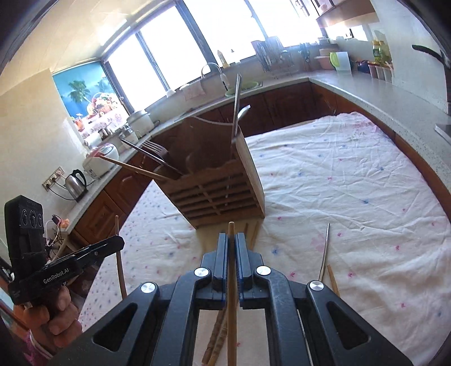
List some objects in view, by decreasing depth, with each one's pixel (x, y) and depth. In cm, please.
white rice cooker: [140, 122], 162.8 cm
metal faucet: [226, 83], 139.4 cm
white rice cooker: [95, 166], 104.5 cm
metal fork: [158, 149], 28.7 cm
wooden utensil holder: [233, 190], 25.6 cm

